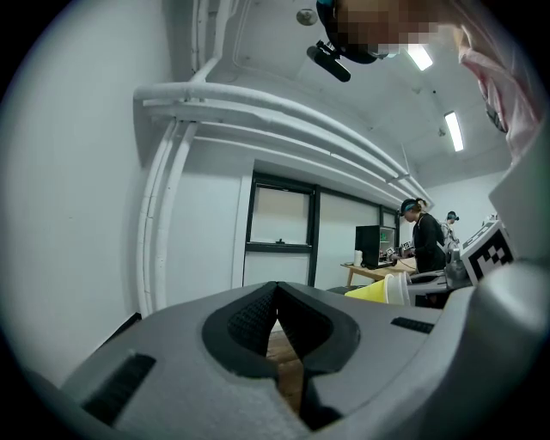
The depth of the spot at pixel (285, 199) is 1.6m.
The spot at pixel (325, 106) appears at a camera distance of 1.6m.
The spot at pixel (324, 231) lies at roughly 1.7m from the camera.
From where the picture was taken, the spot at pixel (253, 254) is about 1.4m away.
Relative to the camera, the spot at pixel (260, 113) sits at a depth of 0.9m.
